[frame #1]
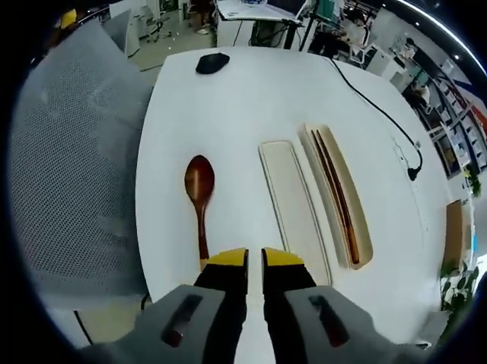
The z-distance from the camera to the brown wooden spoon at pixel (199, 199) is 0.191 m.
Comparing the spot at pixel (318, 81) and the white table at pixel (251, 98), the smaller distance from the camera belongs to the white table at pixel (251, 98).
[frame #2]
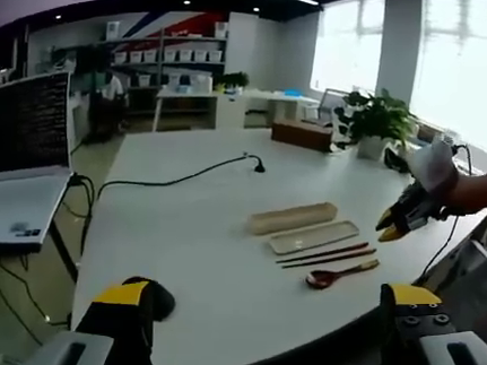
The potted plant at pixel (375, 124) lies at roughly 1.067 m from the camera.
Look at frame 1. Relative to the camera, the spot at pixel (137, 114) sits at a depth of 0.261 m.
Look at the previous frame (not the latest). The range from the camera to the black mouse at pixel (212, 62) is 0.300 m.
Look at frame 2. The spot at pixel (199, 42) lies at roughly 5.429 m from the camera.
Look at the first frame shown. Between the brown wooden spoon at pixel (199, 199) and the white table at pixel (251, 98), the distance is 0.216 m.
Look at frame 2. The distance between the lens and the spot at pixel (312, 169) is 0.910 m.
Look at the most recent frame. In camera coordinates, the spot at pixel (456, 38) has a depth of 1.556 m.
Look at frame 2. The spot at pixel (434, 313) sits 0.062 m from the camera.
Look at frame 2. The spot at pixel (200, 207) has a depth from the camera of 0.624 m.
